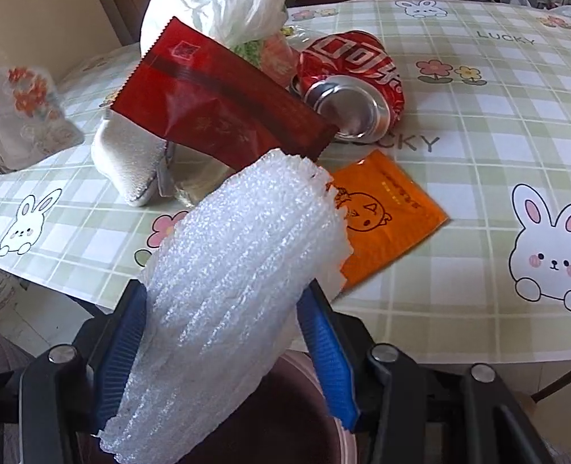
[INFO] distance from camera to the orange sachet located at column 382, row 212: 23 centimetres.
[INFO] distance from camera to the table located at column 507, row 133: 26 centimetres.
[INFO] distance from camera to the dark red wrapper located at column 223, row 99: 21 centimetres.
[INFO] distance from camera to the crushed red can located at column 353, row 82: 24 centimetres.
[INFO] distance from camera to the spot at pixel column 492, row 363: 16 centimetres.
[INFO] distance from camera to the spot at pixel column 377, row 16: 45 centimetres.
